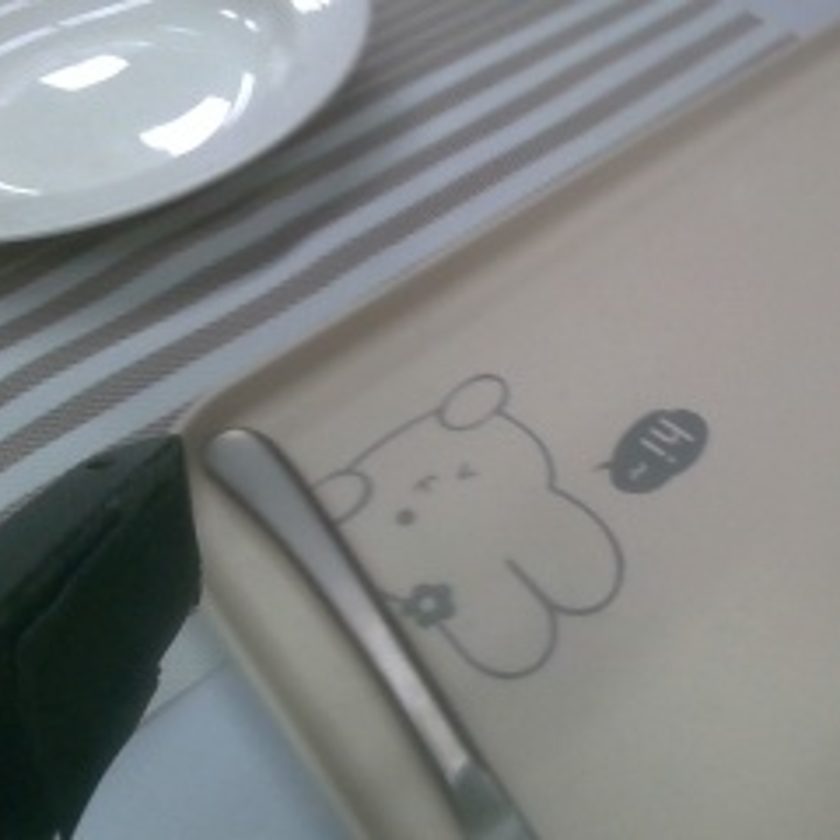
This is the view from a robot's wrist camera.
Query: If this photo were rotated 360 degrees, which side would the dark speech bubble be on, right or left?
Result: right
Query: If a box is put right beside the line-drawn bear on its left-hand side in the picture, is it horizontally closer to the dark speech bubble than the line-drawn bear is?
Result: no
